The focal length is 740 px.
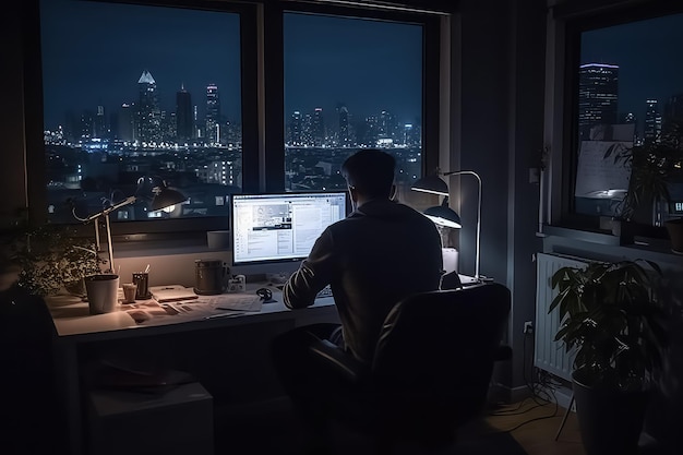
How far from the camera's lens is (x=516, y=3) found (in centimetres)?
385

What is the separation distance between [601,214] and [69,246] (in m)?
2.62

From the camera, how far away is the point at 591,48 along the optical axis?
386 centimetres

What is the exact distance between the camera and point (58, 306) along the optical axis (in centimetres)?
295

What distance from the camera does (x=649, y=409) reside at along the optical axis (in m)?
3.37

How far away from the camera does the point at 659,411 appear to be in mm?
3320

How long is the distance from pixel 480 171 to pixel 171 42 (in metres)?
1.72

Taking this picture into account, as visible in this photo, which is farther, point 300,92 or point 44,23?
point 300,92

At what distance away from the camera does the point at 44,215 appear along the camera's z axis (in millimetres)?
3195

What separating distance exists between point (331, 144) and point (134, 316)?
61.0 inches

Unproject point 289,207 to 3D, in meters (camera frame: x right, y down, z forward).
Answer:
(-0.24, -0.09, 3.35)

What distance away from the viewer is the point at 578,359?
128 inches

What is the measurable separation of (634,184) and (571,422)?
1.20 meters

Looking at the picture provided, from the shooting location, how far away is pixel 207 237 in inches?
136

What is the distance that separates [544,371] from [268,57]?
7.23 ft

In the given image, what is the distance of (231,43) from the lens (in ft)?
11.9

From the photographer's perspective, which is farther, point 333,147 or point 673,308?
point 333,147

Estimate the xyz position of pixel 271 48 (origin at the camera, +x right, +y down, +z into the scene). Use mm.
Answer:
(-344, -874, 3598)

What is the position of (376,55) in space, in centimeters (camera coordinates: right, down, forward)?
(19, -94, 400)

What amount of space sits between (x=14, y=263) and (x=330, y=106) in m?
1.74

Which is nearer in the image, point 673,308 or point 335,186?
point 673,308
